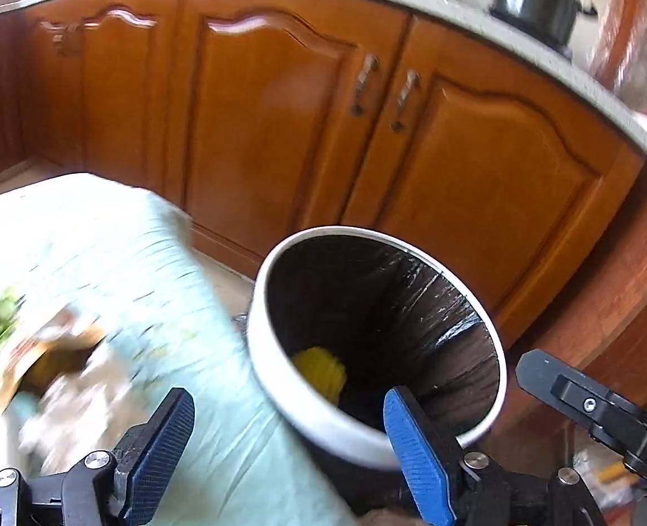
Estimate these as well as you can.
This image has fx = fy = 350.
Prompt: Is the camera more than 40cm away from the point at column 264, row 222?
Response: Yes

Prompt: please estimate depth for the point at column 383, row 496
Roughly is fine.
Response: ~19cm

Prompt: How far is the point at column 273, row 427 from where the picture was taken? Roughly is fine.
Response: ~18cm

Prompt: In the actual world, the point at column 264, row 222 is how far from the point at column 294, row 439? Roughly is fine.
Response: ~63cm

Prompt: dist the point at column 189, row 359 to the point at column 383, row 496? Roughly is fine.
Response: ~16cm

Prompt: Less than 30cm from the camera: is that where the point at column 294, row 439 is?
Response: Yes

